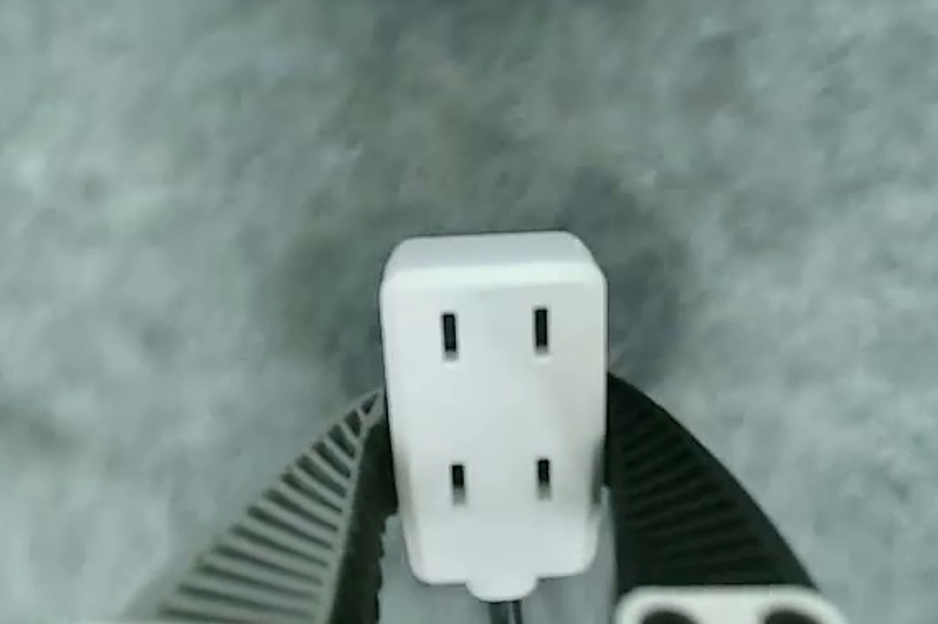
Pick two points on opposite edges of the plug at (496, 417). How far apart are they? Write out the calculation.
Physical span ≈ 2.8 cm
Edges: (390, 417), (605, 417)
Span in the image = 605 − 390 = 215 px
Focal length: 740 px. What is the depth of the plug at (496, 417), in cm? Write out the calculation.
Depth = focal length × physical span ÷ span in the image = 740 × 2.8 ÷ 215 = 9.6 cm
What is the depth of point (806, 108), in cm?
11.2
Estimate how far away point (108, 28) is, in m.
0.105
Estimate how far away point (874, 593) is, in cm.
13.7
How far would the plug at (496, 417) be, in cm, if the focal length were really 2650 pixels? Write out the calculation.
Depth = focal length × physical span ÷ span in the image = 2650 × 2.8 ÷ 215 = 34.5 cm
